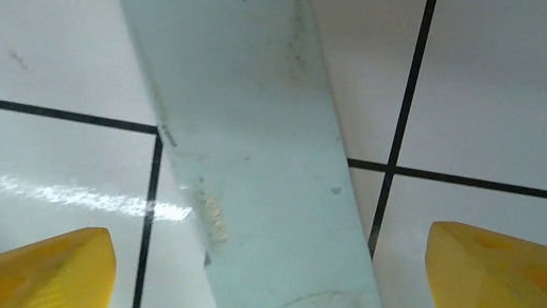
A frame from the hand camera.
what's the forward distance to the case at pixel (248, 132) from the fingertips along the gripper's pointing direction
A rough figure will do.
0.06 m.
